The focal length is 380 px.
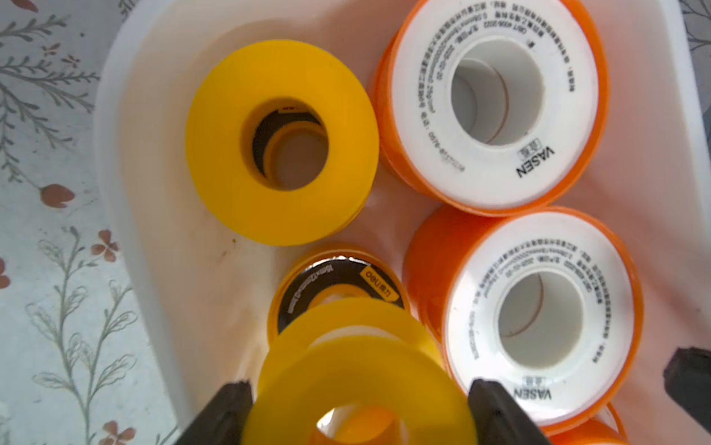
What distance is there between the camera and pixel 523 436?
0.241 ft

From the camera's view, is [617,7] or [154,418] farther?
[154,418]

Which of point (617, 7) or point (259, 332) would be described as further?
point (259, 332)

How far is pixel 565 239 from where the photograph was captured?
0.382 feet

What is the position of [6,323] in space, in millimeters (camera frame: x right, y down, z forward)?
(-139, 37, 162)

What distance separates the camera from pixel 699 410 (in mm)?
107

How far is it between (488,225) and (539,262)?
0.062 feet

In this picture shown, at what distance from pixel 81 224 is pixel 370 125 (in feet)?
0.413

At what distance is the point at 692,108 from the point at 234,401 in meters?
0.146

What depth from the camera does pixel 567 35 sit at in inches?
4.36

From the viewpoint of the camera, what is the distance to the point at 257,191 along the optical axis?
0.114m

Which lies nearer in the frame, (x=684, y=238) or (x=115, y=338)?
(x=684, y=238)

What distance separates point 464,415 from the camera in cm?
8.6

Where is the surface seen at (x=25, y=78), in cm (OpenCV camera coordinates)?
(-12.7, -5.3, 14.9)

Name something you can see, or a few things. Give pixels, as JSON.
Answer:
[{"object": "plain yellow spool", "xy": [281, 142]}]

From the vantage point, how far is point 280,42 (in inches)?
4.32

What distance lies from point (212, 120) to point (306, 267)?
0.057 metres

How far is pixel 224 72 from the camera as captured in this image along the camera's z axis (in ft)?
0.356
